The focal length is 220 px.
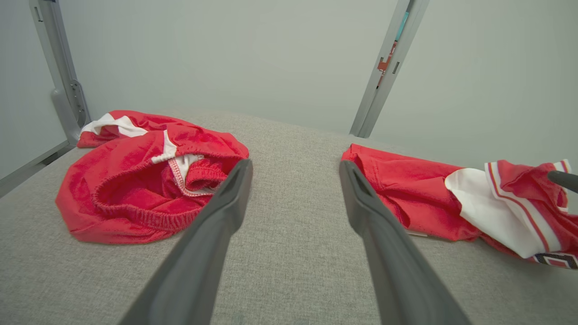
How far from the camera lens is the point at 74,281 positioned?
0.156m

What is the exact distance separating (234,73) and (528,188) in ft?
2.279

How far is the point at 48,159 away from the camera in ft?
2.114

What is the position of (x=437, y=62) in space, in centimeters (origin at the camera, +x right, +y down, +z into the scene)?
(43.8, -27.6, 63.8)

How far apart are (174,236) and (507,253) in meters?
0.370

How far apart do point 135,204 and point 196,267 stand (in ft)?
0.588

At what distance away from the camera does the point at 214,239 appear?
0.069 m

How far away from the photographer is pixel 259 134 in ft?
1.243

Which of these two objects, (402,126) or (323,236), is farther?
(402,126)

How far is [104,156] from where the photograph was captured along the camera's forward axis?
232 millimetres

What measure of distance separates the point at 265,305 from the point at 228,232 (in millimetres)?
128

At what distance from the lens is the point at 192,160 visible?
220mm

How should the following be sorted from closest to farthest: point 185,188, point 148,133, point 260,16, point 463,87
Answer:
point 185,188, point 148,133, point 260,16, point 463,87

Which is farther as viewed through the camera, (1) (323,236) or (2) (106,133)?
(2) (106,133)

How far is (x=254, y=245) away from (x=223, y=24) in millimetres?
632

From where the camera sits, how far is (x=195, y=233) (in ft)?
0.223

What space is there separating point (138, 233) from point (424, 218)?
292mm

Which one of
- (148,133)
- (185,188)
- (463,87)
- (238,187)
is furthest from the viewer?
(463,87)

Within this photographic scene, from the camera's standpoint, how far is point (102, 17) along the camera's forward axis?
0.614m

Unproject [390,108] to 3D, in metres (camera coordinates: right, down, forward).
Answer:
(0.332, -0.155, 0.721)

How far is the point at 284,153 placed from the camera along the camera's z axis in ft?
1.111

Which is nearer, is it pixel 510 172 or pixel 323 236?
pixel 323 236

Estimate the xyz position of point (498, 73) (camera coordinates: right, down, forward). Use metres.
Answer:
(0.635, -0.249, 0.641)
